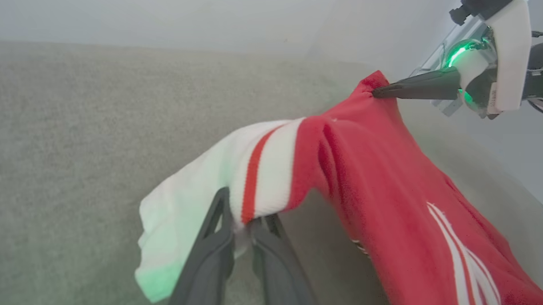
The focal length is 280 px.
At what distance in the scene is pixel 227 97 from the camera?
284mm

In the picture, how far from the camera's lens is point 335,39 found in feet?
2.161

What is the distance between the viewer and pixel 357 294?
0.194 meters

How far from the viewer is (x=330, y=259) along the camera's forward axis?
0.203 metres

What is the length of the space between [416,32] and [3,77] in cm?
95.7

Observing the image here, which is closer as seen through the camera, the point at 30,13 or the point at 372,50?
the point at 30,13

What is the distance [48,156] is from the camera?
164 millimetres

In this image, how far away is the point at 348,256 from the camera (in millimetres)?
212

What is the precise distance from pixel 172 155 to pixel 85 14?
0.264 meters

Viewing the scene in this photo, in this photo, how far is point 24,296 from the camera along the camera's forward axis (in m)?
0.115

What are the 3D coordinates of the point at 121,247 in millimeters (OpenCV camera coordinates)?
(-81, 51, 145)

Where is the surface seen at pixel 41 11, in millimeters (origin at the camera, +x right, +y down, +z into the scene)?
(-265, -164, 292)

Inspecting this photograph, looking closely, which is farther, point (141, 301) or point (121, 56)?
point (121, 56)

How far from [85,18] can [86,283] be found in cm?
33.5

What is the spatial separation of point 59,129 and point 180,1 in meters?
0.282

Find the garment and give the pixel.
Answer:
(395, 208)

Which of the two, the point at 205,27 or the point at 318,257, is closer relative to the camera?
the point at 318,257

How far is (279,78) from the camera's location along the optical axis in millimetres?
363
